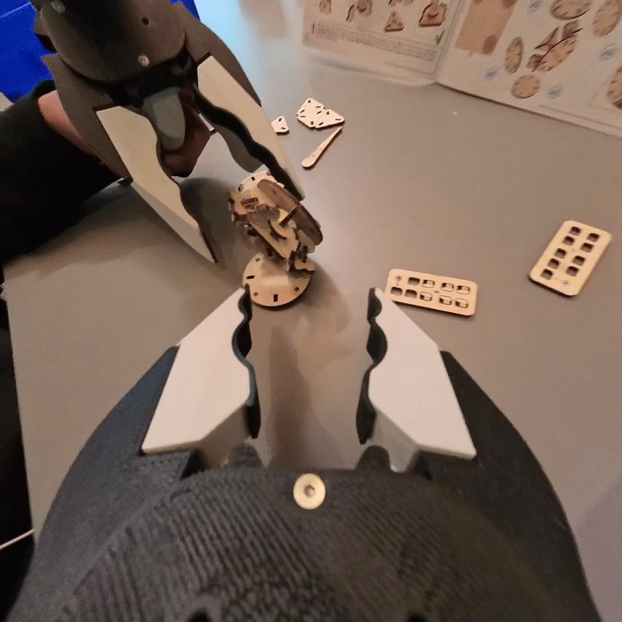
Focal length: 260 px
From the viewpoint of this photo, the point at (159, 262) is 230 millimeters away.
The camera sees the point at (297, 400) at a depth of 159 millimeters.
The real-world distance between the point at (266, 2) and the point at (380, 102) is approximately 388 millimeters.
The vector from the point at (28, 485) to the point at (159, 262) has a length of 173 millimeters.
